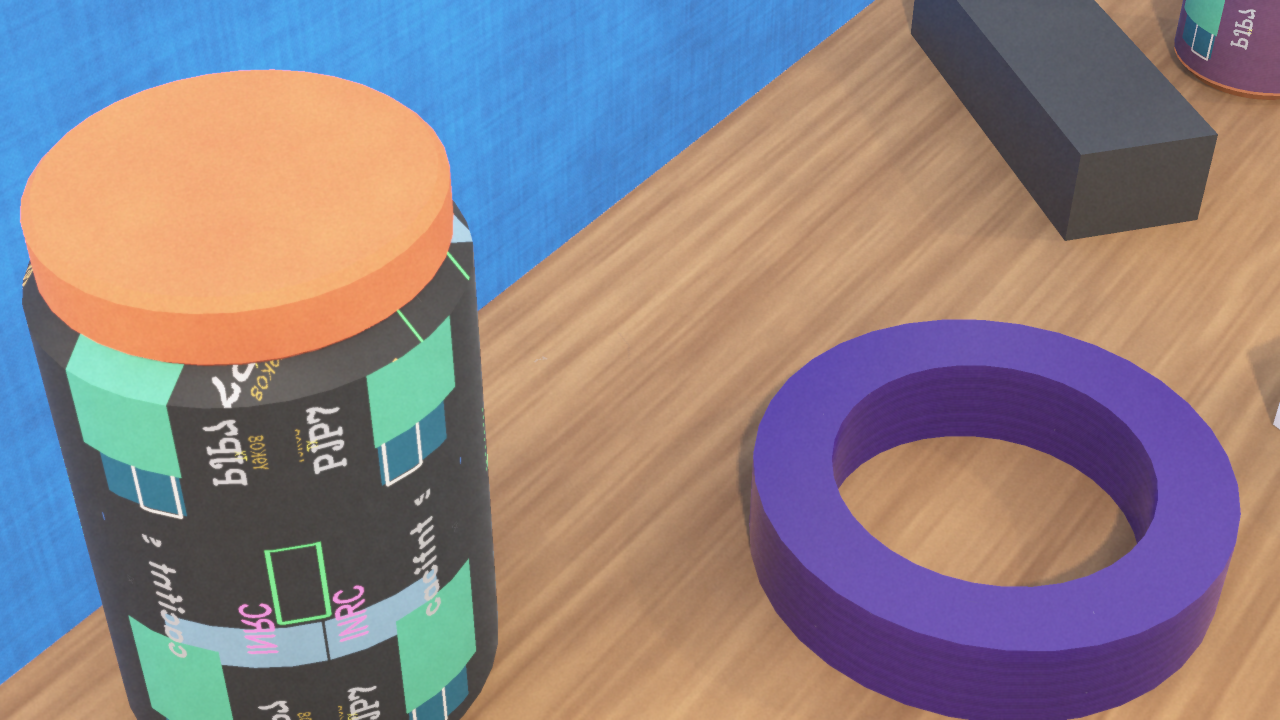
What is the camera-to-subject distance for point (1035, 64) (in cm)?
56.4

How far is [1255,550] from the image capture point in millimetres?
447

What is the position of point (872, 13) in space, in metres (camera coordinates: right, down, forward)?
(0.082, -0.122, 0.649)

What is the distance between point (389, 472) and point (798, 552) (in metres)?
0.11

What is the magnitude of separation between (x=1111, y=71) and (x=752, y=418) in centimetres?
17.2

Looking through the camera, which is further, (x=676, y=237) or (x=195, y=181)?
(x=676, y=237)

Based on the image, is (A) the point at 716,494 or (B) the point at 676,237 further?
(B) the point at 676,237

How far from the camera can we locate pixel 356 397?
32.5 cm

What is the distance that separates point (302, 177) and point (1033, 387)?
0.21 meters

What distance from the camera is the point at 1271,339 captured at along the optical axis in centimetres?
51.0

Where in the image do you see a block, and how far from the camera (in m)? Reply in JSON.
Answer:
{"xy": [1072, 110], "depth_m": 0.544}

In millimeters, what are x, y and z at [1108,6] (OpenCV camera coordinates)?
(166, -125, 654)

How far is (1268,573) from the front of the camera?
441 millimetres

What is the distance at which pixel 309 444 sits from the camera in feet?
1.07

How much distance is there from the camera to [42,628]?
2.268ft

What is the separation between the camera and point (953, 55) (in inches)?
23.79

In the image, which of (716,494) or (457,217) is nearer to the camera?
(457,217)

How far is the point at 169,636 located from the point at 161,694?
0.88 inches
